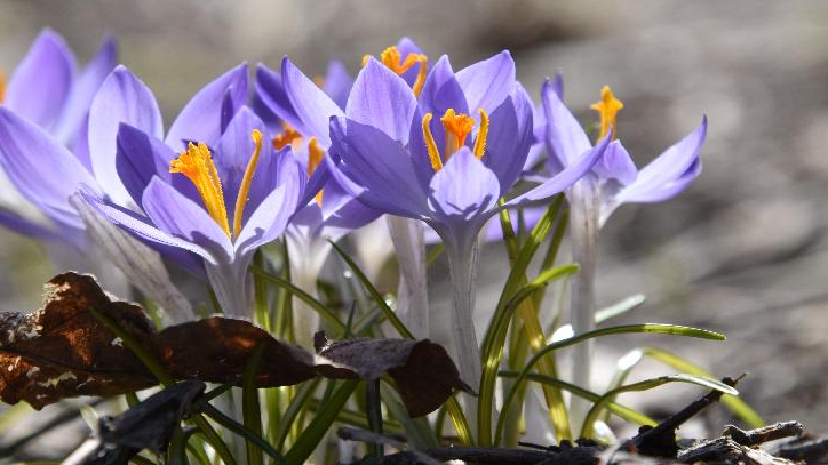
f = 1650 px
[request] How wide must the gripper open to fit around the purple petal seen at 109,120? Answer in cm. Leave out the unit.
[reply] 1.5
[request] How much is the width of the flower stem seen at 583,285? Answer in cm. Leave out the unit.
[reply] 0.4
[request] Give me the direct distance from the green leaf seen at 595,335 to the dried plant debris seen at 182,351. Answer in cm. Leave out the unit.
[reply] 8.3
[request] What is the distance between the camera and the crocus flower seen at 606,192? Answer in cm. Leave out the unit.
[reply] 34.4
